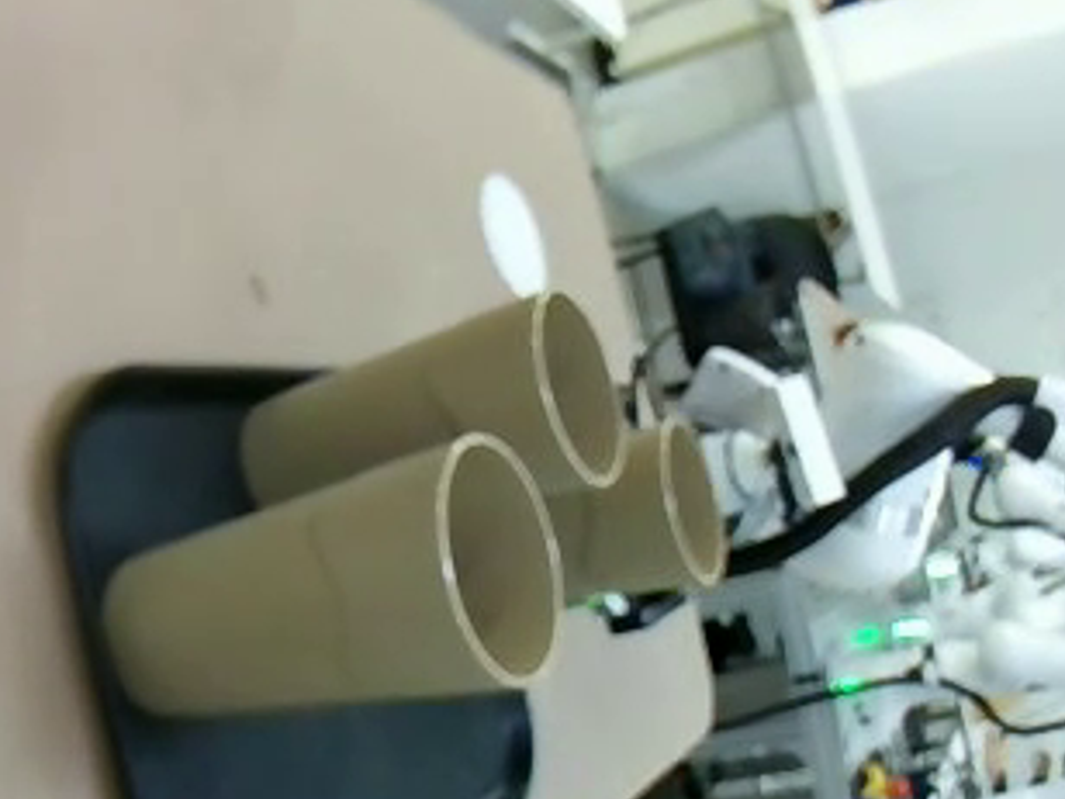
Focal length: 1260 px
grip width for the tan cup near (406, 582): 7.2 centimeters
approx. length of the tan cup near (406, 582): 16.9 centimeters
